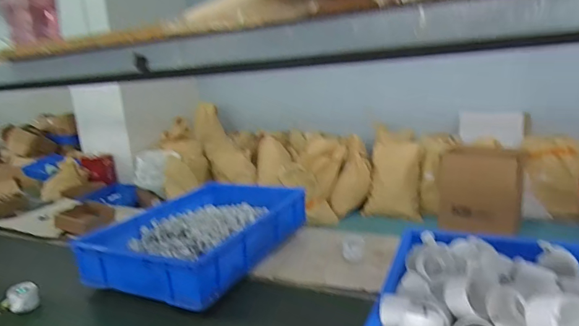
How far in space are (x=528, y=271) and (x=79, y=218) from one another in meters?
1.325

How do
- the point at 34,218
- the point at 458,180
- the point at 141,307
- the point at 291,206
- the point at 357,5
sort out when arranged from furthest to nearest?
the point at 458,180, the point at 34,218, the point at 291,206, the point at 141,307, the point at 357,5

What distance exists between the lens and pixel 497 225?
8.552ft

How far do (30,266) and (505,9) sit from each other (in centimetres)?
189.4

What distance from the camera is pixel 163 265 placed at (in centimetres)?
90.4

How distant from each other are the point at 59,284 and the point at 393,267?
1.508m

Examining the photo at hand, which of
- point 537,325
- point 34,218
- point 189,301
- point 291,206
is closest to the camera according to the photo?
point 537,325

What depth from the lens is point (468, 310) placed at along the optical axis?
516 mm

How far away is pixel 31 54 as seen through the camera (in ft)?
1.802

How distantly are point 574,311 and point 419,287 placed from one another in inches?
9.67

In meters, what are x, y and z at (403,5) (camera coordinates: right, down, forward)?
(0.095, -0.131, 0.330)

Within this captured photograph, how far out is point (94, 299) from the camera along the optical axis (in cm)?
106.8

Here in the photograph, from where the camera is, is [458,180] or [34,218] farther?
[458,180]

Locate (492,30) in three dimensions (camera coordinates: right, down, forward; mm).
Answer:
(163, -106, 316)

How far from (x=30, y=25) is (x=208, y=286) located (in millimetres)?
601

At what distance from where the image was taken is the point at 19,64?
1.878 ft

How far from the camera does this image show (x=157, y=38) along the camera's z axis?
17.59 inches

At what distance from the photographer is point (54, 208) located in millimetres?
1575

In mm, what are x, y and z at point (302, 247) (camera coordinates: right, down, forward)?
(37, 243, 1136)

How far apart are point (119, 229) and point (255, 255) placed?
419 mm

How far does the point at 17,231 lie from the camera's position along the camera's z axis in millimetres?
1537

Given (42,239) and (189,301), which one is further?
(42,239)

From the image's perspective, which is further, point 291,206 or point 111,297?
point 291,206
